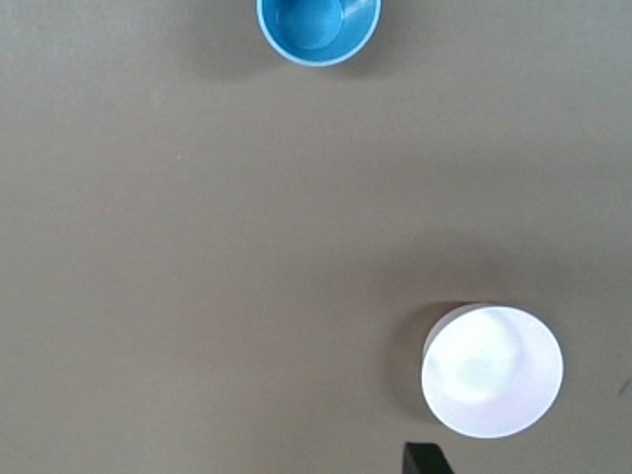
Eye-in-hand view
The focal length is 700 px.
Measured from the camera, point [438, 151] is 60.3 centimeters away.
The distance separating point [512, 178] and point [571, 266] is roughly 9.7 centimeters.
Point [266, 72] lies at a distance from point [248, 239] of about 14.3 centimeters.
